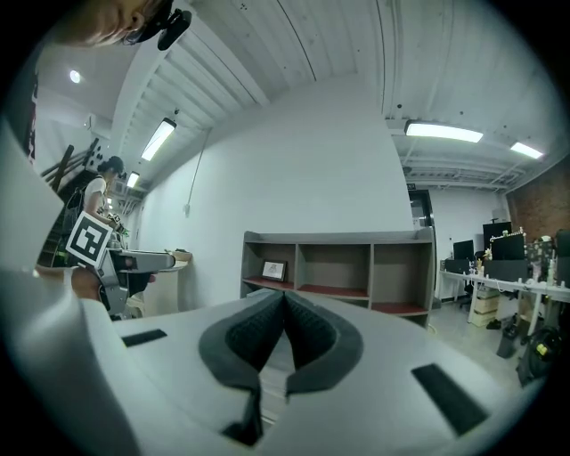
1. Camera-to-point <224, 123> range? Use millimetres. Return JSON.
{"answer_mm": 1374}
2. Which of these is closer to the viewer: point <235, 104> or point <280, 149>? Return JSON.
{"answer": "point <280, 149>"}
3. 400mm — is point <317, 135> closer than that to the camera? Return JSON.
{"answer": false}
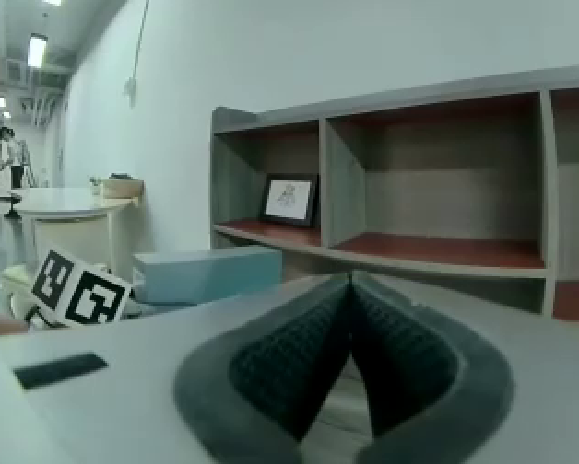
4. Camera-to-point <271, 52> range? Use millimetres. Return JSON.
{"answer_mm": 617}
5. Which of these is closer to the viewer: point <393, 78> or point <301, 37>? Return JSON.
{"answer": "point <393, 78>"}
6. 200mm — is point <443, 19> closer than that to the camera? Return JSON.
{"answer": false}
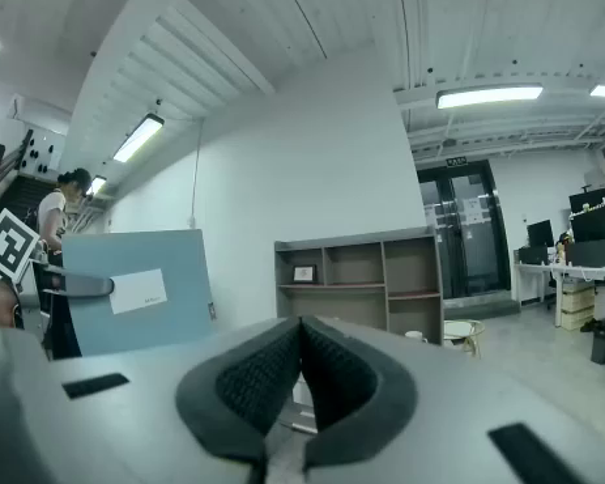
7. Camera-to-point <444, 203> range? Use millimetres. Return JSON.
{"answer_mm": 3127}
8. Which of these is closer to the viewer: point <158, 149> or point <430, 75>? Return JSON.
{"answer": "point <430, 75>"}
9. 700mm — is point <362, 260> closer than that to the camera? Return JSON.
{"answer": false}
